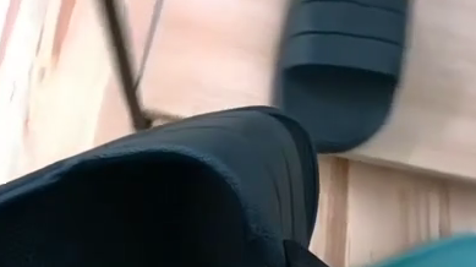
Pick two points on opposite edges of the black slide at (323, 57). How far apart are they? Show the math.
True span: about 9.0 cm
Opposite edges: (280, 52), (402, 67)
Span in the image = sqrt((402 - 280)^2 + (67 - 52)^2) = 123 px
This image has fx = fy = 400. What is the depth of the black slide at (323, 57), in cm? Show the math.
Distance from the camera = focal length * true span / span in the image = 400 * 9.0 / 123 = 29.3 cm
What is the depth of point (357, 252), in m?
0.344
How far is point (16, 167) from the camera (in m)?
0.324
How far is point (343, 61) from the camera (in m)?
0.282
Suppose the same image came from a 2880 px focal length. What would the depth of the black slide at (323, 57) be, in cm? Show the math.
Distance from the camera = focal length * true span / span in the image = 2880 * 9.0 / 123 = 210.7 cm
